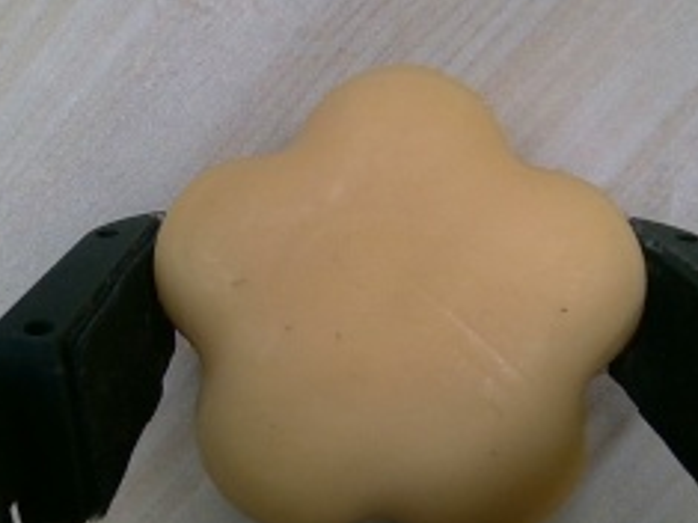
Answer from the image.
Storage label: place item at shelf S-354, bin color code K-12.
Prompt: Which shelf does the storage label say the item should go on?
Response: The label says the item should go on shelf S-354.

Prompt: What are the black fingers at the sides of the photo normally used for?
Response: Gripping and holding things

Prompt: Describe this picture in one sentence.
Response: A smooth, yellowish-orange flower-shaped object sits between two black gripper fingers above a pale, wood-grain surface.

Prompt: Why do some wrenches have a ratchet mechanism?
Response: A ratchet lets you keep turning a fastener in one direction without lifting the wrench off and repositioning it.

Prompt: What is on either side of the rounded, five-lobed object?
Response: A black gripper finger

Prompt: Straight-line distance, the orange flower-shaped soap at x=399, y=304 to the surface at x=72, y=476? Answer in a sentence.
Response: Taking depth into account, the orange flower-shaped soap at x=399, y=304 and the surface at x=72, y=476 are 1.6 in apart.

